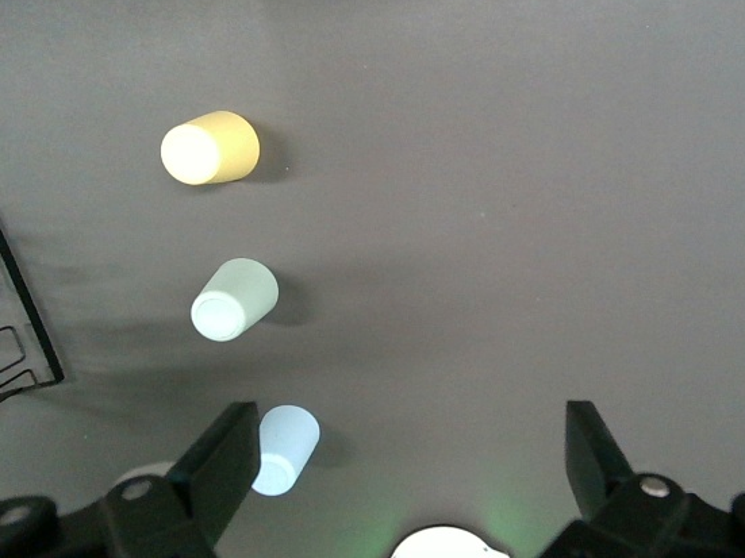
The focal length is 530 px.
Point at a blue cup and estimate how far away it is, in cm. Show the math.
Position in the image: (285, 451)
Opposite edges: (281, 495), (292, 405)
Apparent size = sqrt((292 - 281)**2 + (495 - 405)**2) = 91 px
Physical size ~ 10.5 cm
Depth = focal length * physical size / apparent size = 530 * 10.5 / 91 = 61.2 cm
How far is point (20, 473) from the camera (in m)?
0.680
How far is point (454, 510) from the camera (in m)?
0.700
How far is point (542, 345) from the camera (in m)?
0.636
